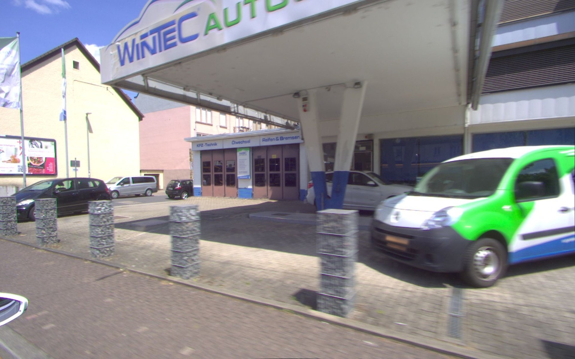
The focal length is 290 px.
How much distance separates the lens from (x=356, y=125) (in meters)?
8.44

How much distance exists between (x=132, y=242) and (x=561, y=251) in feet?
25.3

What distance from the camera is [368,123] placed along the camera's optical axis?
526 inches

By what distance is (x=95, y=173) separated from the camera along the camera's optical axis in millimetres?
26730

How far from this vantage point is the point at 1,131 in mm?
21256

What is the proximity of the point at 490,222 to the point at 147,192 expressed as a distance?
28.4 meters

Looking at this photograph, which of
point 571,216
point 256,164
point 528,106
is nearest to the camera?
point 571,216

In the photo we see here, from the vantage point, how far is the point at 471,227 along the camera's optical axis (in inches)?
139

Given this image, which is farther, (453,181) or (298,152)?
(298,152)

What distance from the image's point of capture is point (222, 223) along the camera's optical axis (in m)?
8.96

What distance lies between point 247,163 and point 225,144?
84.1 inches

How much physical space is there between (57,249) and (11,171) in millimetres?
22342

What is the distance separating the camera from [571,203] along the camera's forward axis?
158 inches

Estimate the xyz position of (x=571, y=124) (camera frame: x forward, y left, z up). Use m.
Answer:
(10.37, -10.00, 2.07)

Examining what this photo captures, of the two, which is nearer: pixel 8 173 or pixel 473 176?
pixel 473 176

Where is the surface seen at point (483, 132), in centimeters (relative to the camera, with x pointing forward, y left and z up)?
(1169, -779, 202)

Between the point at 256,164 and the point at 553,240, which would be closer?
the point at 553,240

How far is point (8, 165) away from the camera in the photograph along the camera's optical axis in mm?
21570

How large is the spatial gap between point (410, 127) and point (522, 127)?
3897mm

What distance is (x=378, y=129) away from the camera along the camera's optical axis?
43.1 ft

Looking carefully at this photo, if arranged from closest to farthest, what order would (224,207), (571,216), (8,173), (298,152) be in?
(571,216) < (224,207) < (298,152) < (8,173)

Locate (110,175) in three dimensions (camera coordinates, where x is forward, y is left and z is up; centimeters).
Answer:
(2790, 1687, 85)

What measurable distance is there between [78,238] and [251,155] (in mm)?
12134
